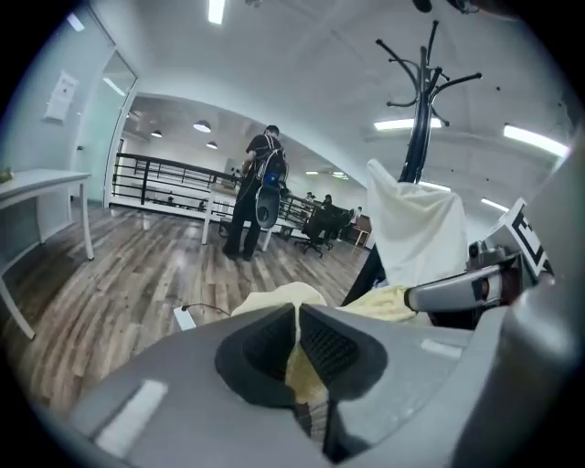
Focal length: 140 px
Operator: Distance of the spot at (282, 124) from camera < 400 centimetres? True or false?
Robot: True.
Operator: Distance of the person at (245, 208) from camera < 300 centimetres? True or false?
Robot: True.
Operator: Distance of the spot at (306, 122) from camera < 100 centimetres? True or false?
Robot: False.
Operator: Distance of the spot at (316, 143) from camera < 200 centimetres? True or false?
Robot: False.
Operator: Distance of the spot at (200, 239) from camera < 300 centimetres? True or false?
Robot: True.
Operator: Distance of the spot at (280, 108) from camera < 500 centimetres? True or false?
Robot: True.
